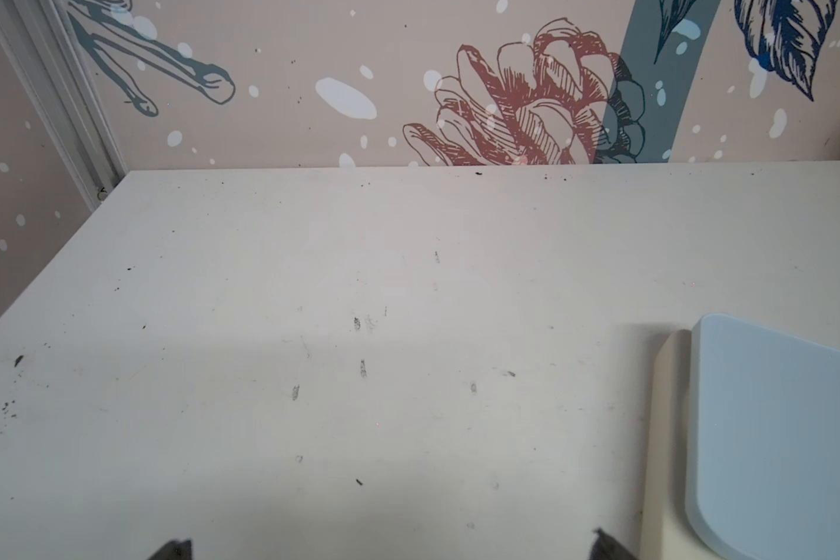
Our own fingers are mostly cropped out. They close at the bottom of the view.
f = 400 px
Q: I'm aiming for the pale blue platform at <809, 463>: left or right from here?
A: right
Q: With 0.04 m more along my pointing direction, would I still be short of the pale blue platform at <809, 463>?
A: yes
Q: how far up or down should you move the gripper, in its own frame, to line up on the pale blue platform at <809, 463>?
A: down by 0.024 m
